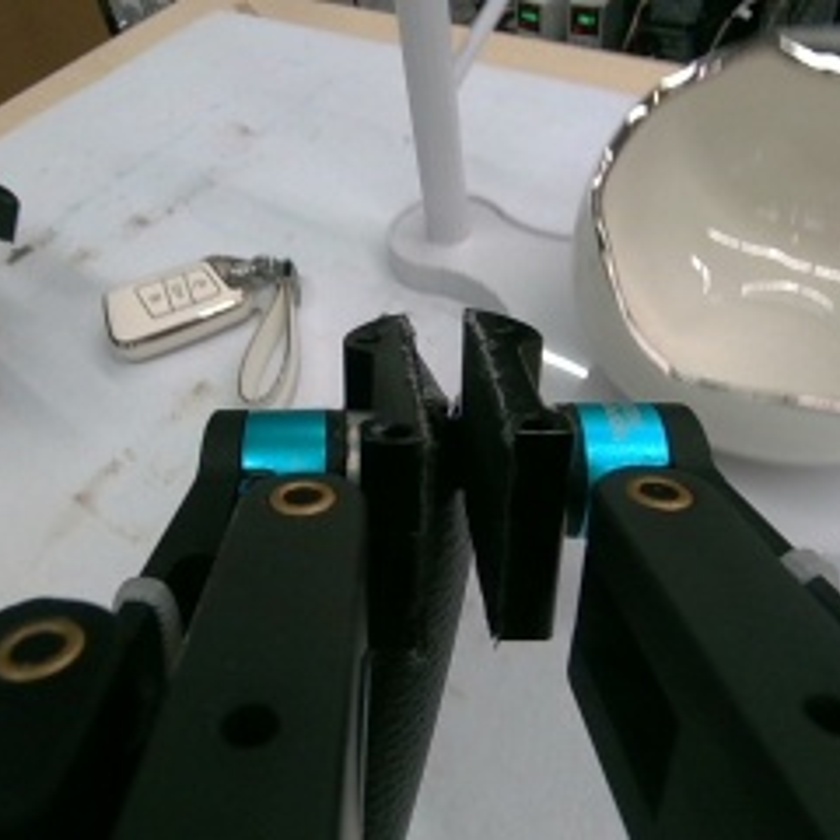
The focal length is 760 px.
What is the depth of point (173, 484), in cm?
30.8
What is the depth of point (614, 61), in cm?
49.4
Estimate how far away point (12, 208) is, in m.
0.332
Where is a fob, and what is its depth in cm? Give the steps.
Location: (176, 306)
Endpoints: (108, 333), (229, 287)
Span in pixels = √((229 − 108)² + (333 − 287)²) = 129 px
True span ≈ 5.9 cm
Distance = focal length × true span / span in pixels = 760 × 5.9 / 129 = 34.8 cm
